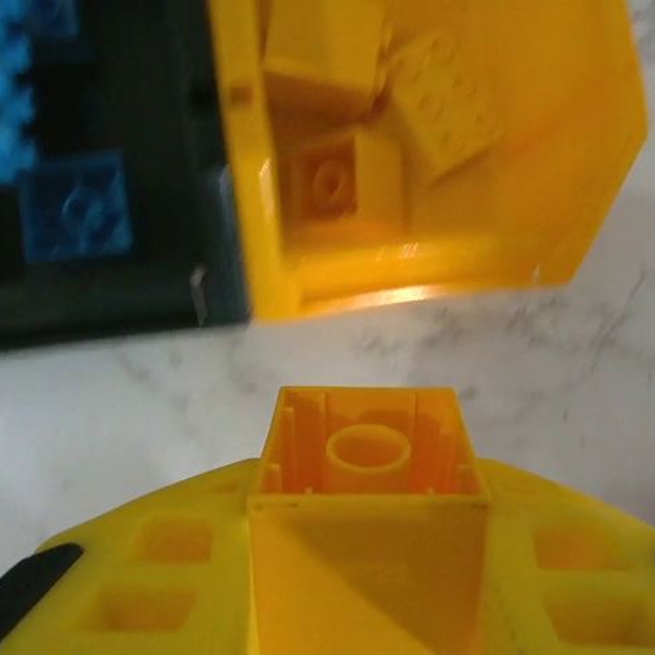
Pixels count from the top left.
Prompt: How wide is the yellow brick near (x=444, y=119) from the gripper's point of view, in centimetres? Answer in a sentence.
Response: I'd put it at 3.6 cm.

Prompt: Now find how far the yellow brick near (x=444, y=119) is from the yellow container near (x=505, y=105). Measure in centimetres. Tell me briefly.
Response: About 2.5 cm, straight-line.

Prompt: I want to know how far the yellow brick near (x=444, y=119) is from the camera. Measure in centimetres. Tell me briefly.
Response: Somewhere near 20.3 cm.

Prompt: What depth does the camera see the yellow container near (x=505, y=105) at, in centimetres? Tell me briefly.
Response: About 20.7 cm.

